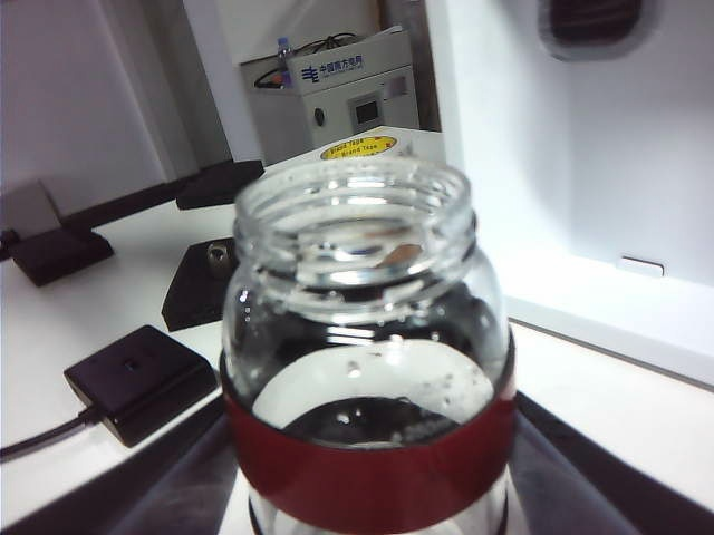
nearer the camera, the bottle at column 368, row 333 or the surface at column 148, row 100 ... The bottle at column 368, row 333.
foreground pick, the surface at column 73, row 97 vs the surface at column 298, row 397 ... The surface at column 298, row 397.
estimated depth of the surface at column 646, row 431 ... 185 millimetres.
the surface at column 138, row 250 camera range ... 464 millimetres.
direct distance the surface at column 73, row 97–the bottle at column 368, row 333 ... 3626 millimetres.
